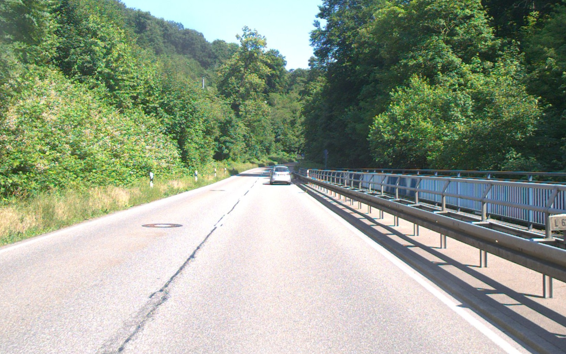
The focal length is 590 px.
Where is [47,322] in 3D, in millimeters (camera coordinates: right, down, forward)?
(-2327, 1366, 5870)

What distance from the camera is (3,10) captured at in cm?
1189

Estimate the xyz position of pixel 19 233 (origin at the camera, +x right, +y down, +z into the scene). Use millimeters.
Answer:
(-5653, 1152, 12727)

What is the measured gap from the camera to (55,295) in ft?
23.5

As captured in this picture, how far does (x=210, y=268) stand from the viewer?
357 inches

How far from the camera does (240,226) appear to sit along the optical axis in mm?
15058

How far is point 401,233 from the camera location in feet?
43.1

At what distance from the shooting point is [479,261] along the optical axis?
9.23 meters

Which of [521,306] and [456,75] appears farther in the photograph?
[456,75]

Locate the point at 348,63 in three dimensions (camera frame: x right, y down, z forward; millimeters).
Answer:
(7828, -12904, 70192)

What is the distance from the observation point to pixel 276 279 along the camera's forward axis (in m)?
8.22

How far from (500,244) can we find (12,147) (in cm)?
1471

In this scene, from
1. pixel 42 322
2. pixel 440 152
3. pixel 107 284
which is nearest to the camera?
pixel 42 322

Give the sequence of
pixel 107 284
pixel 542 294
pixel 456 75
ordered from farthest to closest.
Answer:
1. pixel 456 75
2. pixel 107 284
3. pixel 542 294

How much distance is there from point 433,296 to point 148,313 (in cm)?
338

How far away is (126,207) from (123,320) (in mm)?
16175

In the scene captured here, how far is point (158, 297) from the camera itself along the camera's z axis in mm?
7079

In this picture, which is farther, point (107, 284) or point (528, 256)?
point (107, 284)

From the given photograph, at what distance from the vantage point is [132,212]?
769 inches

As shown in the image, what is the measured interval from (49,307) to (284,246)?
18.3ft

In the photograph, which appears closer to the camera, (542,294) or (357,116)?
(542,294)

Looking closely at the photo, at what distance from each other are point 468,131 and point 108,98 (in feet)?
75.1

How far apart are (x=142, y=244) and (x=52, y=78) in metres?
23.4
